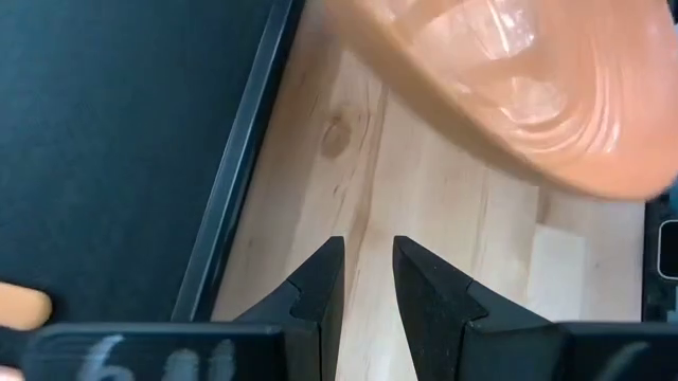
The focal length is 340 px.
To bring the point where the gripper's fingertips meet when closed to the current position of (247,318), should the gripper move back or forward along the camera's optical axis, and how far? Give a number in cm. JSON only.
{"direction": "back", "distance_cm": 5.0}

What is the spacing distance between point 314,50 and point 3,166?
19.3 cm

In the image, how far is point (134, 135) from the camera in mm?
201

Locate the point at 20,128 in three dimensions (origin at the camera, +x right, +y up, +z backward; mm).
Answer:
(-179, 36, -190)

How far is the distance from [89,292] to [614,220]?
35.5 centimetres

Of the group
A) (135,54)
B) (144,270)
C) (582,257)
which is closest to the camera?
(144,270)

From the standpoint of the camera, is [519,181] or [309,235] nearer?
[309,235]

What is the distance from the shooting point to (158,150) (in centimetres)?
20.3

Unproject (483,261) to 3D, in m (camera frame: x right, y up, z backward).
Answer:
(0.097, -0.047, -0.234)

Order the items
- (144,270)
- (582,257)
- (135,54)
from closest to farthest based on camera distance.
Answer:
(144,270)
(135,54)
(582,257)

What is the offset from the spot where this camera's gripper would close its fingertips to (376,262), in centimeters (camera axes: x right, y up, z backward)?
(1.2, -2.5, -11.0)

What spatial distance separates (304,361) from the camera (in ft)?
0.141

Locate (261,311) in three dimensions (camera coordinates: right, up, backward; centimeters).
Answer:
(-1.5, -2.1, -6.2)

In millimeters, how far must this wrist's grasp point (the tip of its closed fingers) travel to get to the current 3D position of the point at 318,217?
111

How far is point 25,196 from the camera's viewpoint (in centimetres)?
18.4

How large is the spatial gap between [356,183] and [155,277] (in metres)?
0.131

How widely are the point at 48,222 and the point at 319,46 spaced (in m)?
0.195

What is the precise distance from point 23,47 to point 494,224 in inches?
12.36

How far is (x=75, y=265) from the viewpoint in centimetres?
18.3

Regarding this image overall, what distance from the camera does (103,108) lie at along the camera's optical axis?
201mm

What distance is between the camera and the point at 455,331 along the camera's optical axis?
62 millimetres

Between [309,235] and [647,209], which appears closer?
[309,235]

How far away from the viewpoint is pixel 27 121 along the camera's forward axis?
0.191 m

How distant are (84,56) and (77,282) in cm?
13.2

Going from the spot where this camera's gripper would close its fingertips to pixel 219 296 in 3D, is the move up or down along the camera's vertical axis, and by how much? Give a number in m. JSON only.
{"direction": "down", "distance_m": 0.041}

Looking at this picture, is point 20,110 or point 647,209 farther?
point 647,209

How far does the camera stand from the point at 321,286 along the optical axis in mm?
71
